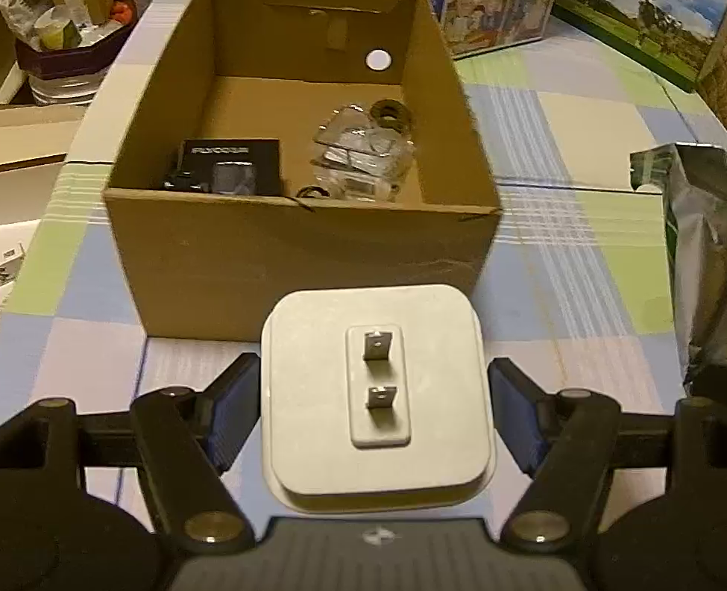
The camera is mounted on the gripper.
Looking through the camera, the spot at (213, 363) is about thirty-six centimetres away.
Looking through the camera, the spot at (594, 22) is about seventy-three centimetres away.
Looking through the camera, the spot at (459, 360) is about fourteen centimetres away.
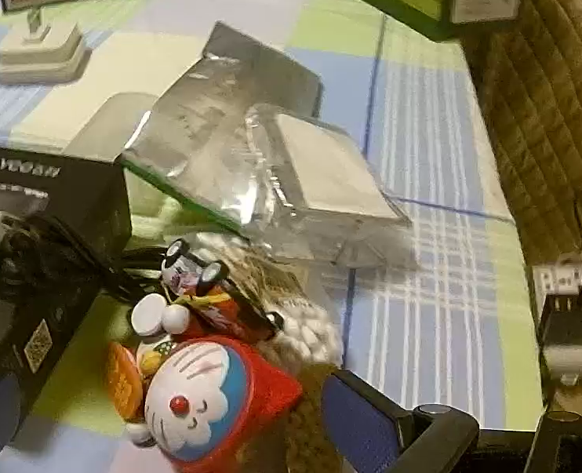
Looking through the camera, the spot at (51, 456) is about nineteen centimetres away.
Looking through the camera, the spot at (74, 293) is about twenty-one centimetres away.
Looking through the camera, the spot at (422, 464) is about eight centimetres away.
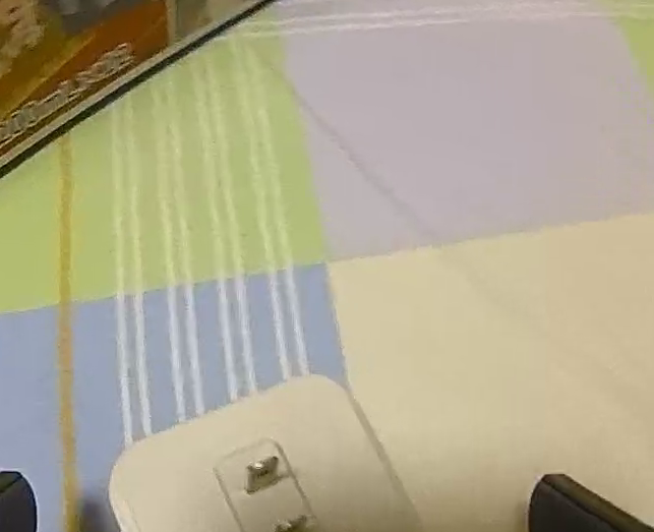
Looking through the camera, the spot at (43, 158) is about twenty-three centimetres away.
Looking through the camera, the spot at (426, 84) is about twenty-six centimetres away.
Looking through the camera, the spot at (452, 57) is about twenty-seven centimetres away.
